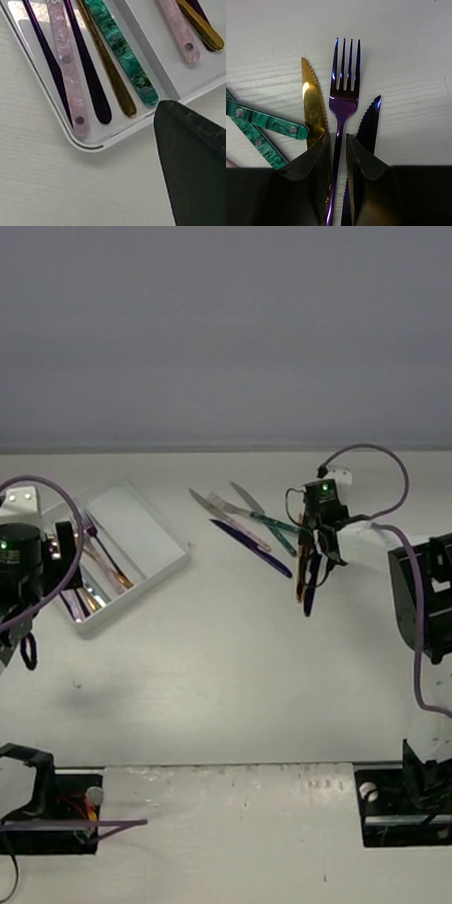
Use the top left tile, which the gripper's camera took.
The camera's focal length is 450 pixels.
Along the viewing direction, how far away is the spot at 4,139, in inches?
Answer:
13.5 in
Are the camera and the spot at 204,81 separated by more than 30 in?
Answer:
no
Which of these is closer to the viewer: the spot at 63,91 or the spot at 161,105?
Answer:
the spot at 161,105
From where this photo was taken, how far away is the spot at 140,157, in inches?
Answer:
13.9 in
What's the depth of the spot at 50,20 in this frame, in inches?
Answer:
12.9 in
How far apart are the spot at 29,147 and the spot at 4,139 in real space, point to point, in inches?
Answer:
0.8 in
